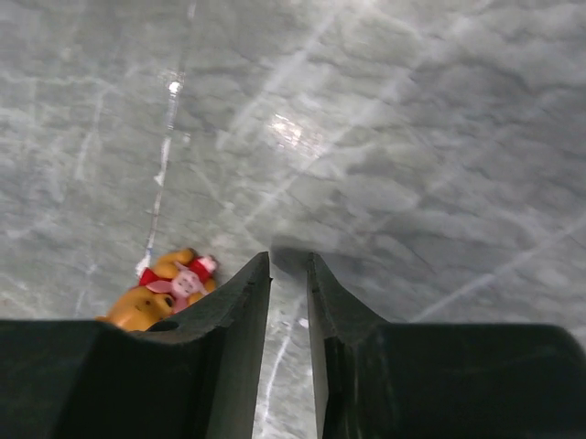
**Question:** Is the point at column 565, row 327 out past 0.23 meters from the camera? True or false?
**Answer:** False

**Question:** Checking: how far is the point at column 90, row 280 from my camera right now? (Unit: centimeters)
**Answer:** 19.9

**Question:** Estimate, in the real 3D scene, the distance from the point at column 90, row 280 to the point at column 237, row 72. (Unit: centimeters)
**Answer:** 14.7

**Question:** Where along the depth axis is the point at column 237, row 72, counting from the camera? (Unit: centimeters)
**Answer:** 12.6

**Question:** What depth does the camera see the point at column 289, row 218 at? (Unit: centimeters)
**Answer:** 14.5

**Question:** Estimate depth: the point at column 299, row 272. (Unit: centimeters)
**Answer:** 15.5

